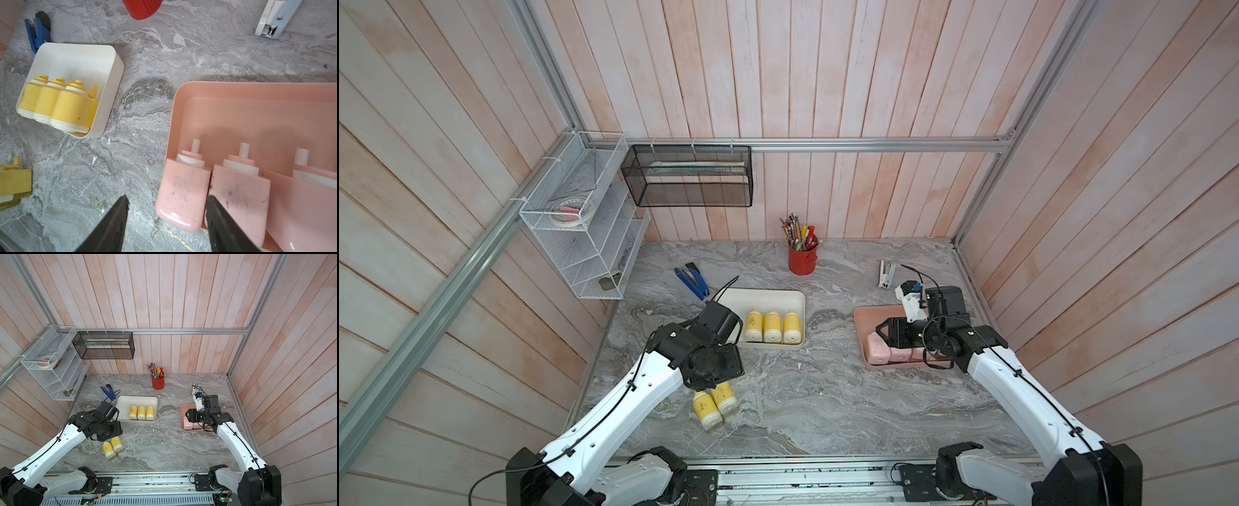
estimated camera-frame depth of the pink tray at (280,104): 0.21 metres
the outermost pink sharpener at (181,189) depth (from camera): 0.15 metres
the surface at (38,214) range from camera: 0.32 metres
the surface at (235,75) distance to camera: 0.24 metres
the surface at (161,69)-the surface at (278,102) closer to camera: the surface at (278,102)
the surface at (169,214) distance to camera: 0.15 metres
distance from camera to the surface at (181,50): 0.28 metres
